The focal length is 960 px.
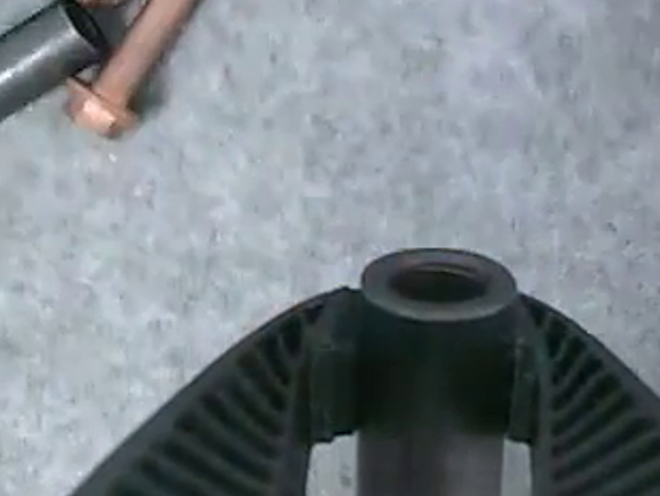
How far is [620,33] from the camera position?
0.793ft

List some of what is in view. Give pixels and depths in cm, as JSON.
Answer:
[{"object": "sleeve", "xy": [434, 452], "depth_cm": 12.4}]

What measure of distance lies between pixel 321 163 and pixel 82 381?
0.088 metres

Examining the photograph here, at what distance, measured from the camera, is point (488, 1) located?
246 millimetres

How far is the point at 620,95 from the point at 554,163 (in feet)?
0.083

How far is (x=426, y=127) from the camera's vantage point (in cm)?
25.4

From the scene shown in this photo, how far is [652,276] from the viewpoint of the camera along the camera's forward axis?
0.251 m

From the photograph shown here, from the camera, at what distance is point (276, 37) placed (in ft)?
0.842

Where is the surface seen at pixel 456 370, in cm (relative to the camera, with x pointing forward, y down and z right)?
(11.9, 1.5, 1.5)

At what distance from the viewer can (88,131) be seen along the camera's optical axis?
26.8cm

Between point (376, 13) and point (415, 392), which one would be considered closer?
point (415, 392)

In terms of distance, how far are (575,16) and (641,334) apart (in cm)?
8.7

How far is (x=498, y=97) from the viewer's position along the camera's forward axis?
0.250 meters

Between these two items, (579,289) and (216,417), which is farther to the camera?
(579,289)

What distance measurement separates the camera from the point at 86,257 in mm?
274

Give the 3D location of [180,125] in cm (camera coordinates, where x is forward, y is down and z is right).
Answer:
(26.4, -3.3, -3.9)

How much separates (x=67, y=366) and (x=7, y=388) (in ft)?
0.057
